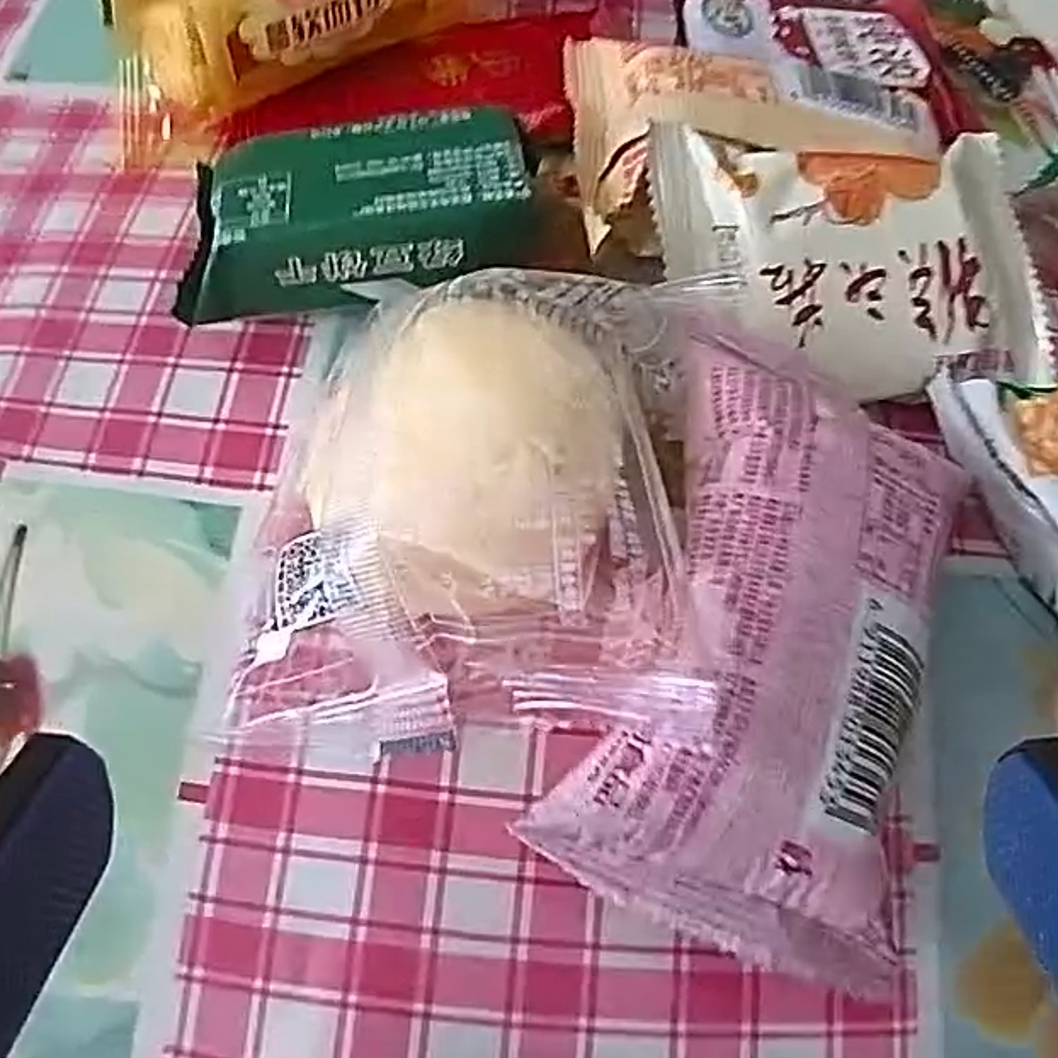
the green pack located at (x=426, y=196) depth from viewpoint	21.3 centimeters
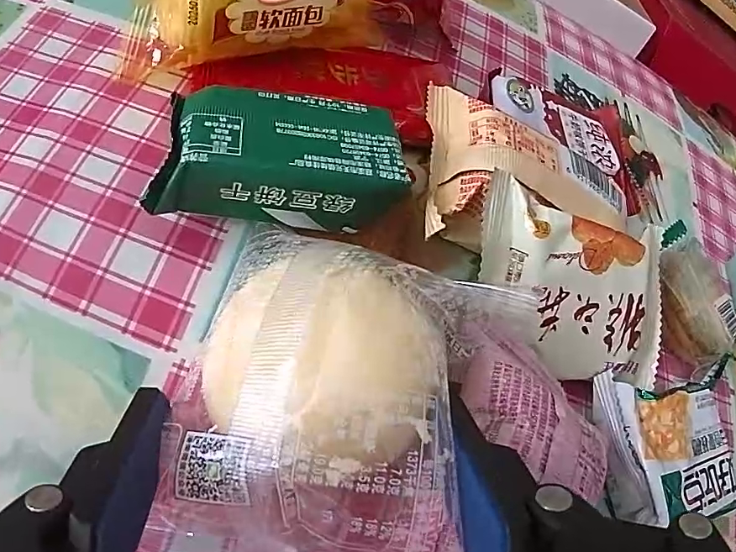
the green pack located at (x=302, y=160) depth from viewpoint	14.8 centimeters
